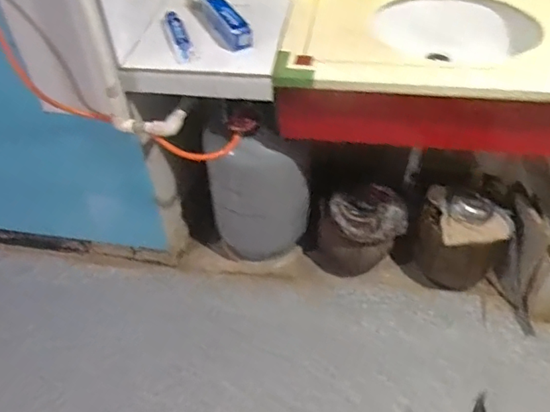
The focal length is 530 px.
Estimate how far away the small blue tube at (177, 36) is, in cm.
129.8
